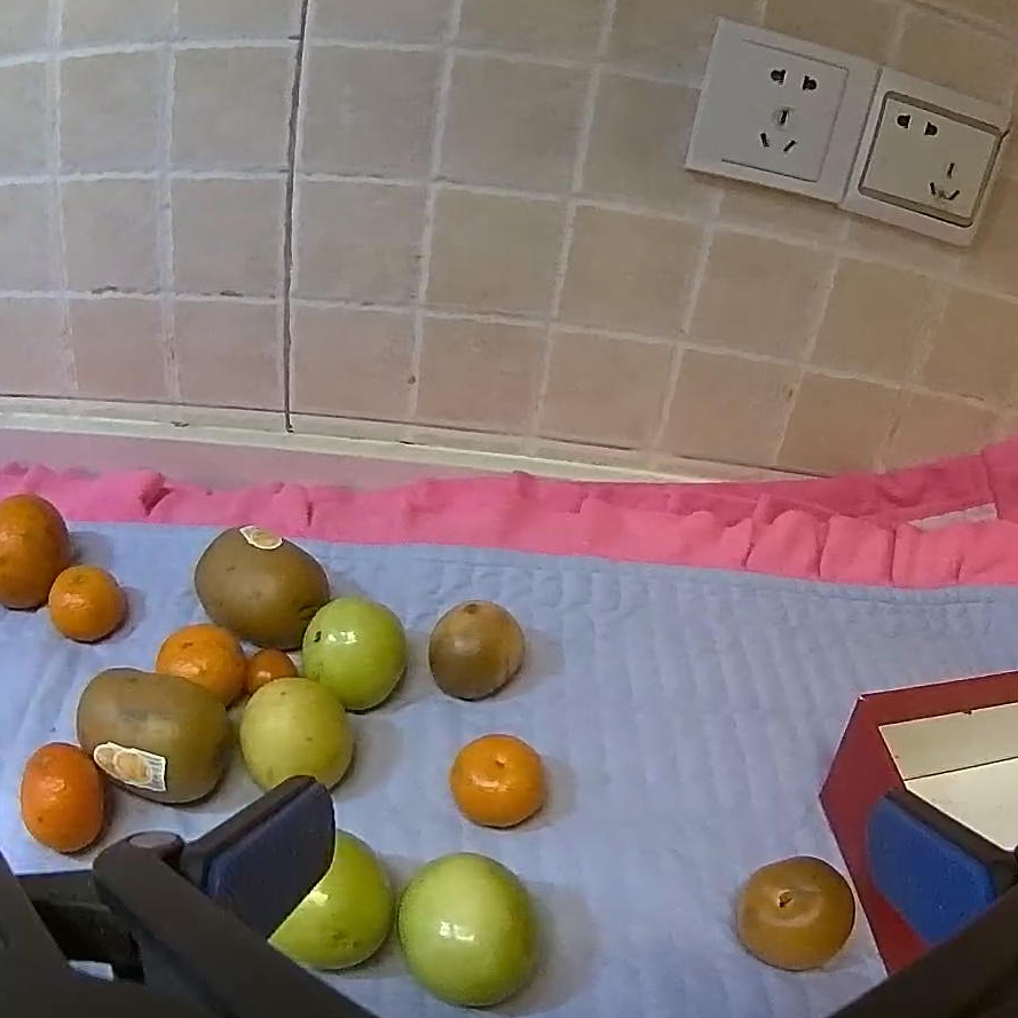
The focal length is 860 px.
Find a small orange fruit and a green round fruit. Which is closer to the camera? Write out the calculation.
Small orange fruit: pixel (496, 776), depth ≈ 32.6 cm
Green round fruit: pixel (464, 910), depth ≈ 26.3 cm
Comparison: 26.3 < 32.6
Closer: green round fruit
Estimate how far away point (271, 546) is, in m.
0.375
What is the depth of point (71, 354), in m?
0.445
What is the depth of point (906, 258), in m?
0.442
